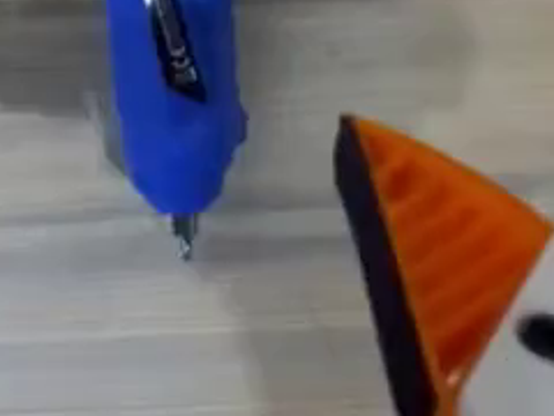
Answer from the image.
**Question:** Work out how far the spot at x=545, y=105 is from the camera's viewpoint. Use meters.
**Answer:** Roughly 0.372 m

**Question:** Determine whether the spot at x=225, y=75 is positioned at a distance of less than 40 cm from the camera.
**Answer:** Yes

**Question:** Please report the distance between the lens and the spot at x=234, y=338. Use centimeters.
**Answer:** Roughly 39.0 cm

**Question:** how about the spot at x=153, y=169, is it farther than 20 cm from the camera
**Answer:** Yes

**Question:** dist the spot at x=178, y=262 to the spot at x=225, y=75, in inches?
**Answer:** Roughly 4.0 in

